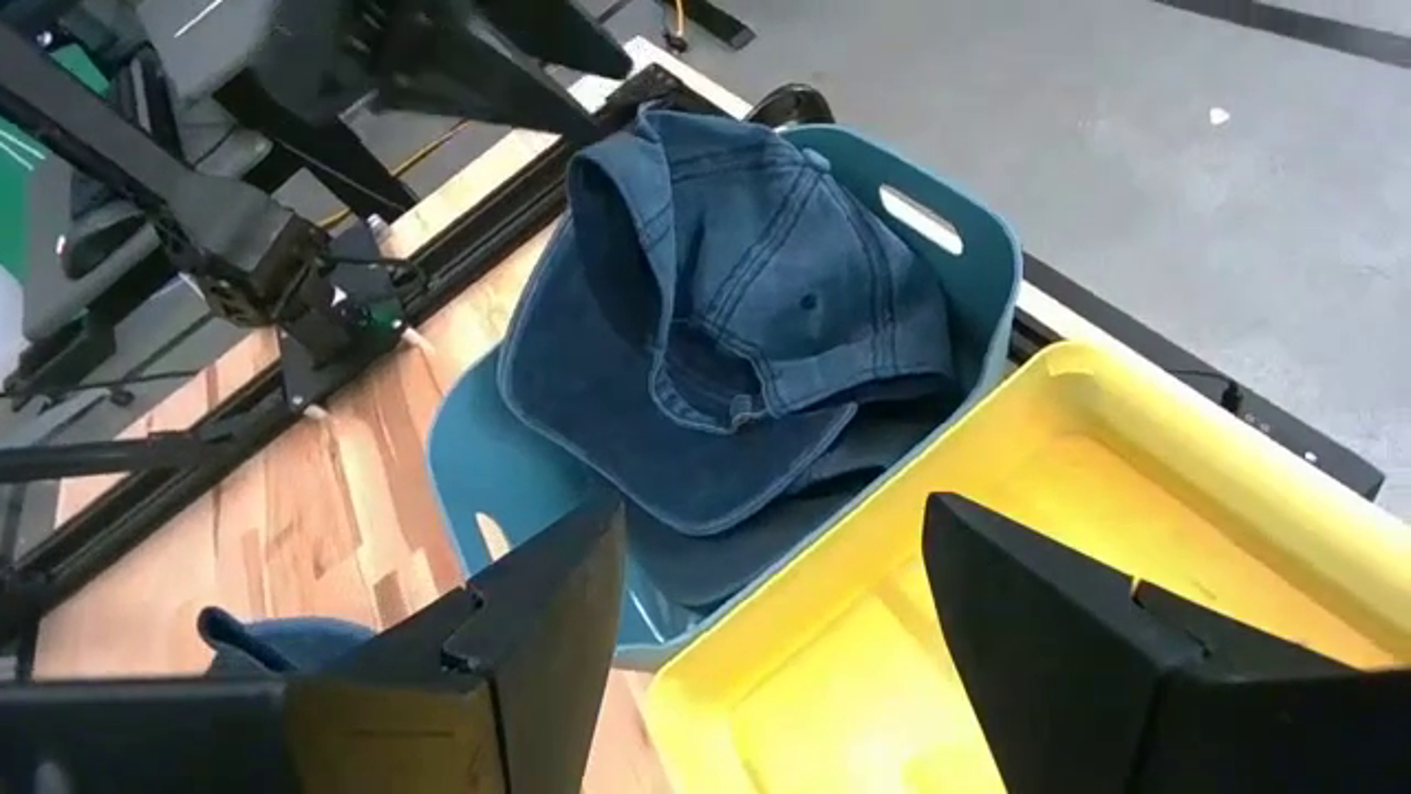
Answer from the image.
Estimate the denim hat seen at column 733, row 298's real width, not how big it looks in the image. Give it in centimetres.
20.3 cm.
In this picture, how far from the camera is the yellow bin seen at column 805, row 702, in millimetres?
341 mm.
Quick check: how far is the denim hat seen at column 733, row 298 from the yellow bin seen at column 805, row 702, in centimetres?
19.9 cm.
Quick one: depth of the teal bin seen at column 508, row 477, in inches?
15.4 in.
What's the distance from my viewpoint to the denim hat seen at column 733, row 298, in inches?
14.2 in.
